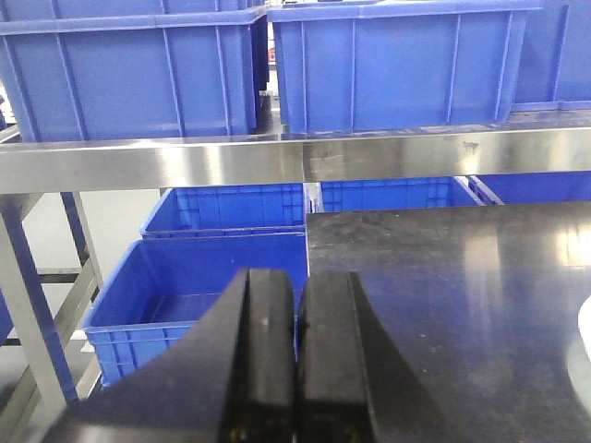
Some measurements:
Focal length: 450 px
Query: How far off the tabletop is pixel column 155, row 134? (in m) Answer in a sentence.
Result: It's 0.106 m up.
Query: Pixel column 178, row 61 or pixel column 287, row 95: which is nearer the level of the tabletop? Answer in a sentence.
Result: It's pixel column 287, row 95.
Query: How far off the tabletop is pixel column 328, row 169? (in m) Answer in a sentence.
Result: Its height is 0.063 m.
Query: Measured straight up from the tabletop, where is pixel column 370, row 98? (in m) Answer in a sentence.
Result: It's 0.132 m up.
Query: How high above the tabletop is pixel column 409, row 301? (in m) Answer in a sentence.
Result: Its height is 0.000 m.
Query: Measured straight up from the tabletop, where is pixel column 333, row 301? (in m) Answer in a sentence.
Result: It's 0.213 m up.
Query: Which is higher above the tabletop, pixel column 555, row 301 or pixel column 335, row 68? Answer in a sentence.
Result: Pixel column 335, row 68 is higher.
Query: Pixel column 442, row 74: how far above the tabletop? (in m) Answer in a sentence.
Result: Its height is 0.159 m.
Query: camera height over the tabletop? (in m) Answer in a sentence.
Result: It's 0.274 m up.
